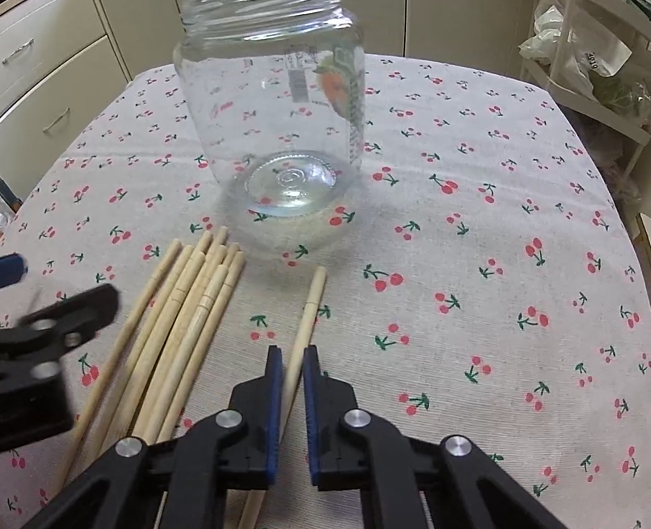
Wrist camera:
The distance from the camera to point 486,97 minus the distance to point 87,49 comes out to -0.518 m.
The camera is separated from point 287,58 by 0.098 m.
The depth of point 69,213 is 0.186 m.
